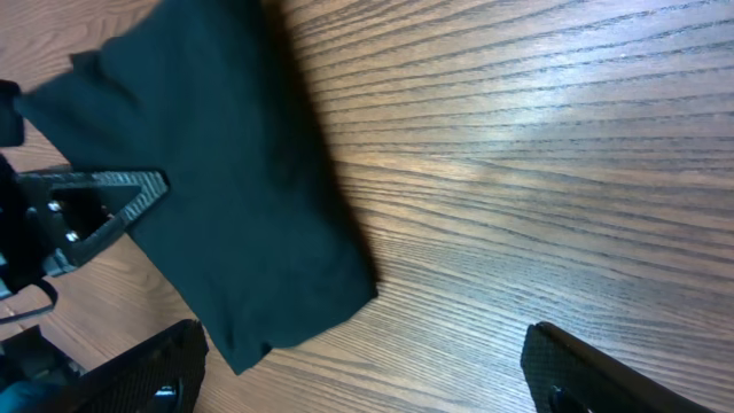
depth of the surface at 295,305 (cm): 26.5
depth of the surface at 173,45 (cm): 22.5
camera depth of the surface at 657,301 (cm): 17.8
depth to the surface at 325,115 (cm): 25.7
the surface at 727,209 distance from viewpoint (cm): 15.7
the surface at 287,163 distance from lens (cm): 23.9
